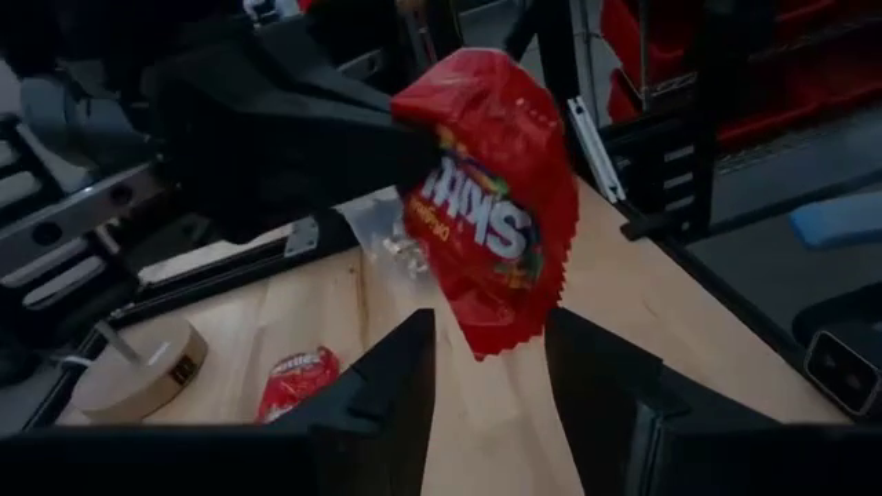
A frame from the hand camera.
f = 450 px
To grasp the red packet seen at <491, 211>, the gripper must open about 4.8 centimeters.
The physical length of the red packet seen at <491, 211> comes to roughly 7.9 centimeters.
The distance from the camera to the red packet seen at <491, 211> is 11.1 centimeters.
